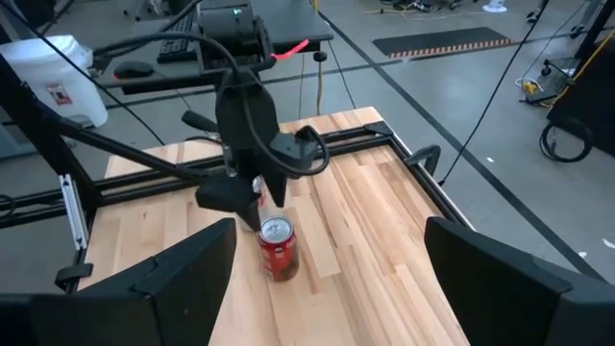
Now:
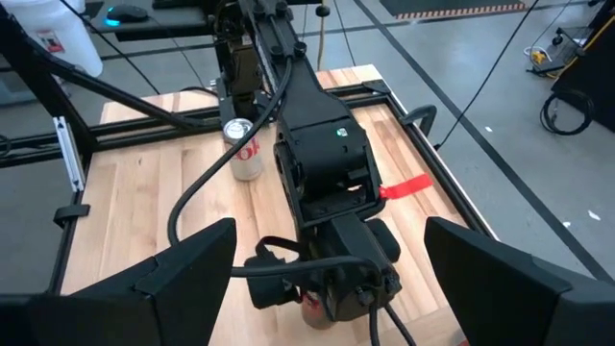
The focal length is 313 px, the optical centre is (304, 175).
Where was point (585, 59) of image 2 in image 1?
[575, 87]
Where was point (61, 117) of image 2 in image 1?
[67, 175]
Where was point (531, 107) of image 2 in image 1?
[530, 136]
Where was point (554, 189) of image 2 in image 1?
[565, 218]
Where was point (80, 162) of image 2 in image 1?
[84, 219]
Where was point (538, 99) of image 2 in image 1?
[535, 128]
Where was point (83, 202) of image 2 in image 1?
[85, 261]
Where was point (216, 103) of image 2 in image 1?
[220, 152]
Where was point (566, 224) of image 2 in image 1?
[582, 254]
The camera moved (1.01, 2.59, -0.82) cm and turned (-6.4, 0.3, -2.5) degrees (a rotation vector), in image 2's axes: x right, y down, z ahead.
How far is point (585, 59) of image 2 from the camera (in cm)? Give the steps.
In image 1: (575, 87)
Lens distortion: small
With the camera's turn undone = (575, 87) rotated by (6.4, -0.3, 2.5) degrees = (586, 61)
Shift in y = 61 - 59 = 2 px, too small to triangulate
Depth by eye: about 203.5 cm
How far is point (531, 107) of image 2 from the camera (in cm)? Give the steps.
In image 1: (530, 136)
Lens distortion: small
With the camera's turn undone = (530, 136) rotated by (6.4, -0.3, 2.5) degrees = (534, 110)
Shift in x = 534 - 531 = 3 px, too small to triangulate
Depth by eye: about 223.5 cm
